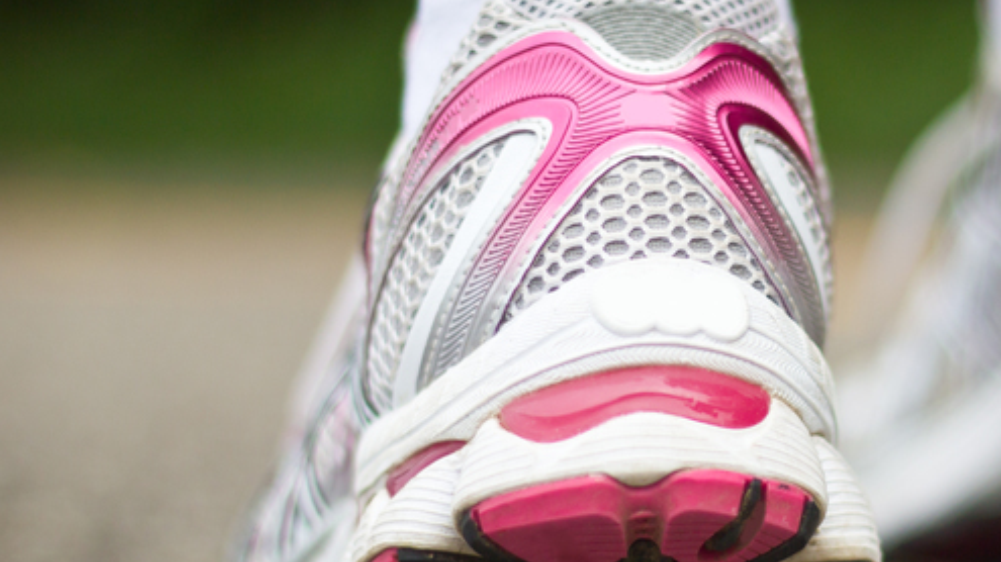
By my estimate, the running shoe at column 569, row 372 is 39 centimeters from the camera.
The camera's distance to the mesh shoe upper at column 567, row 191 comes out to 41 centimeters.
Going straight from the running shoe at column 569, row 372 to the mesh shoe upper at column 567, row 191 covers 3 centimeters.
